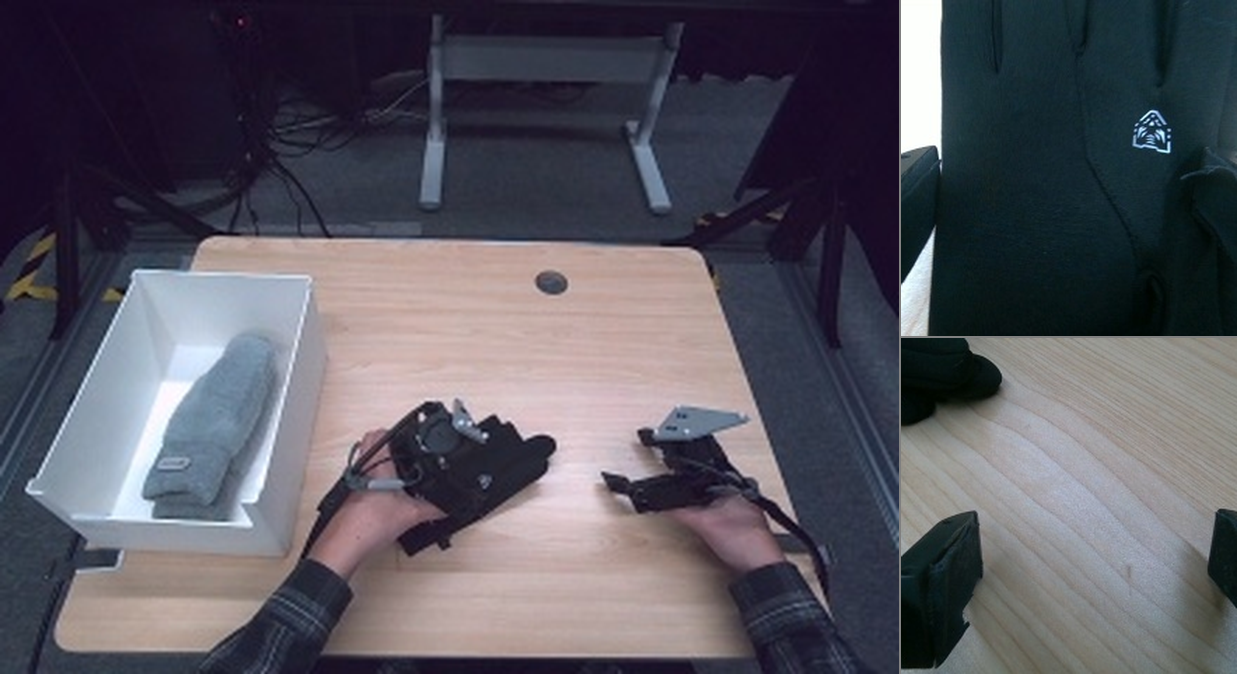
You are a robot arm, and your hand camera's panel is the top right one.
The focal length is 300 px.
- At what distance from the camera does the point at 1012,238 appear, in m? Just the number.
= 0.095
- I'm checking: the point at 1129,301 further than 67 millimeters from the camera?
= yes
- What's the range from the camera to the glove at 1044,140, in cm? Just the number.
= 10.1
